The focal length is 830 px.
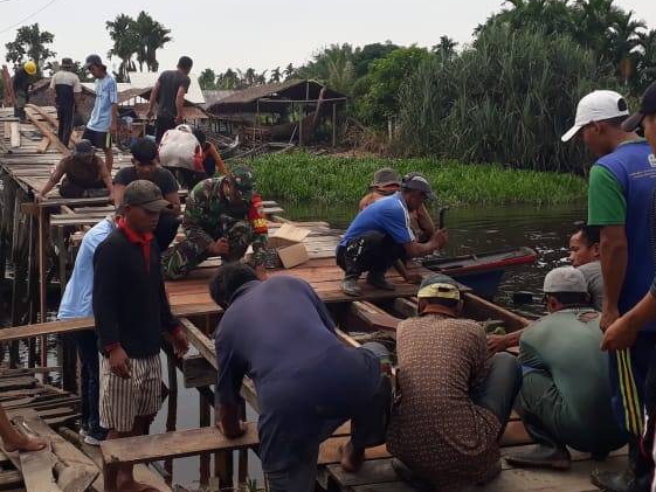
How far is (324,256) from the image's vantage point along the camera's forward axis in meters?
9.18

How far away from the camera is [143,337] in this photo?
4528 millimetres

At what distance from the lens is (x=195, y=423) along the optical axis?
1029cm

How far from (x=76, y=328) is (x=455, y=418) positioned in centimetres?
244

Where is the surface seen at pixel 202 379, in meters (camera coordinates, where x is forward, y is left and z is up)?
(5.95, 0.89, -0.94)

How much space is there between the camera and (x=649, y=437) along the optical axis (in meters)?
3.07

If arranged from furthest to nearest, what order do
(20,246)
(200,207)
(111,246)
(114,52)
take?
(114,52) → (20,246) → (200,207) → (111,246)

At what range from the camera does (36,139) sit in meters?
16.8

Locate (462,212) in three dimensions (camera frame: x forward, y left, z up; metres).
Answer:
(22.50, -3.56, 0.93)

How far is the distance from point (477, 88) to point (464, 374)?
83.5 ft

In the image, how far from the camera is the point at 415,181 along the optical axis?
704 centimetres

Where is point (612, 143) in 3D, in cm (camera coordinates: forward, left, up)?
(391, -130, 48)

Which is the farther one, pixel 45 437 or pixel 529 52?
pixel 529 52

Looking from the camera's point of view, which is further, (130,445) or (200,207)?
(200,207)

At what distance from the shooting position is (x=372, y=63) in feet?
118

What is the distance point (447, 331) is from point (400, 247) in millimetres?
3174

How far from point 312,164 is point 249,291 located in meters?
23.7

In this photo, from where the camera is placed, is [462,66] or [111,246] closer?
[111,246]

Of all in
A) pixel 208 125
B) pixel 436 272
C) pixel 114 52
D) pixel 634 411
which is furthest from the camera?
pixel 114 52

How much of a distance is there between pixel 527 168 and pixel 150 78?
75.0 ft

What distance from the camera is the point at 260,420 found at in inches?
135

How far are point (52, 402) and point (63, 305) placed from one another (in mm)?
1443

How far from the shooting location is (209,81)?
6766cm
